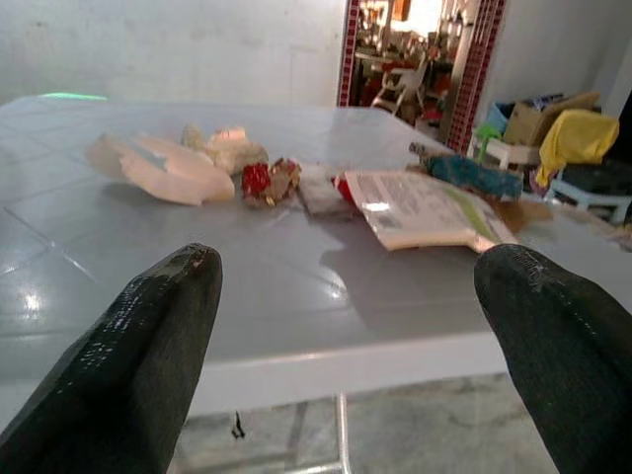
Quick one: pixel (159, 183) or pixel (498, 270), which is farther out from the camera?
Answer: Pixel (159, 183)
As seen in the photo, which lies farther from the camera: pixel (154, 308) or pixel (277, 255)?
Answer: Pixel (277, 255)
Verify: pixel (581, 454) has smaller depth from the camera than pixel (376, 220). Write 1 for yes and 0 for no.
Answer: 1
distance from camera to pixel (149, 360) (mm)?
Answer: 62 millimetres
